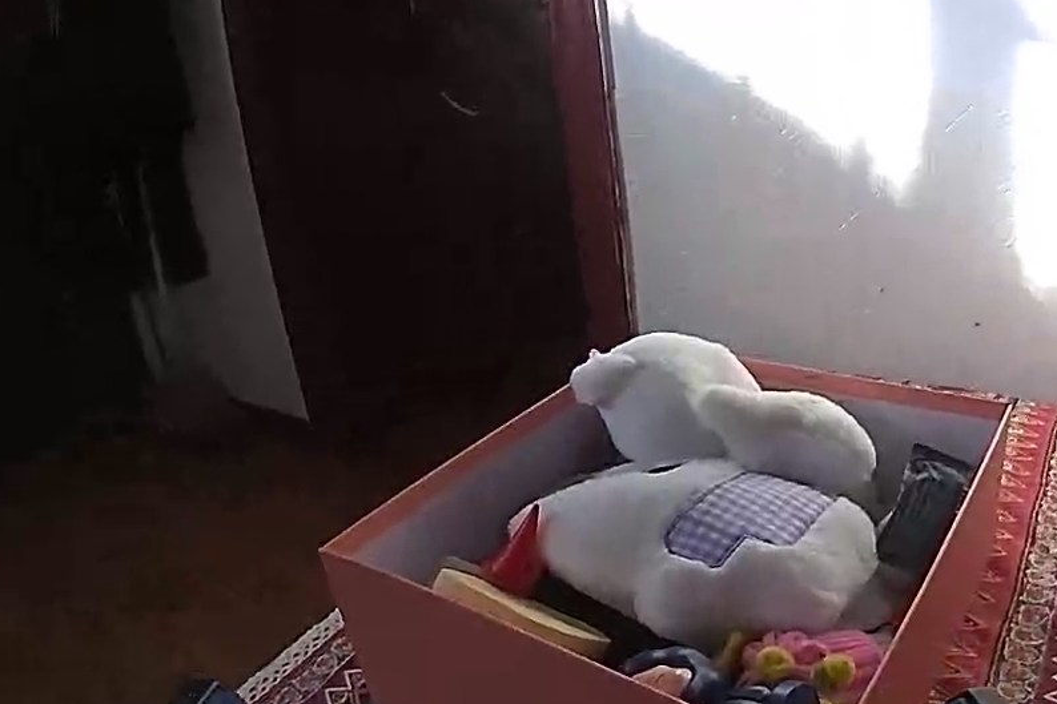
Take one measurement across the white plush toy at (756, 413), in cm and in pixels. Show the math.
Actual size ≈ 18.9 cm
Edge pixels: (572, 385), (862, 430)
Apparent size = √((862 − 572)² + (430 − 385)²) = 293 px
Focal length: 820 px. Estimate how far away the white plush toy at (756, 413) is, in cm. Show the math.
Distance = focal length × actual size ÷ apparent size = 820 × 18.9 ÷ 293 = 52.9 cm
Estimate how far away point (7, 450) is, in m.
1.756
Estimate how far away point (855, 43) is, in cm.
78.8
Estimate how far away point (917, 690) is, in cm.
39.9
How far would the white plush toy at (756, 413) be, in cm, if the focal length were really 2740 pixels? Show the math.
Distance = focal length × actual size ÷ apparent size = 2740 × 18.9 ÷ 293 = 176.7 cm
